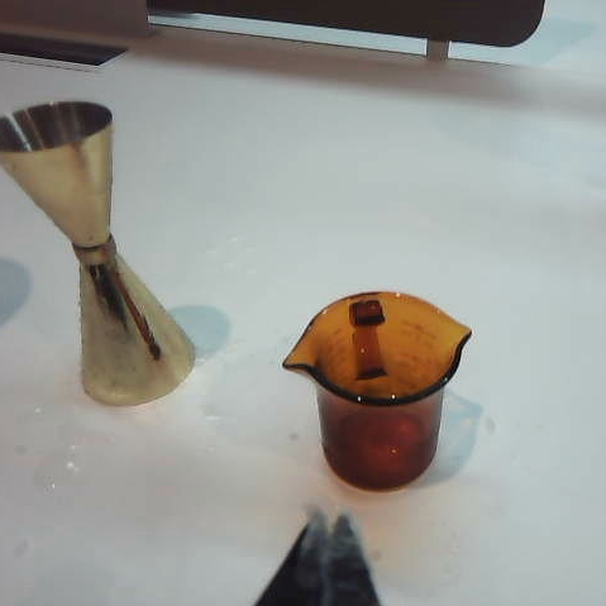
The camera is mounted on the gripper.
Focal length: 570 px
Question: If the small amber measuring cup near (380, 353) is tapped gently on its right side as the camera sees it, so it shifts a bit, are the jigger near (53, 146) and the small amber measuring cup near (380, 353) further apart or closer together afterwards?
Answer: closer together

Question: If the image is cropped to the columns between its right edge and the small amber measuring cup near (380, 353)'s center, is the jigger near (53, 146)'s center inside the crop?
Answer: no

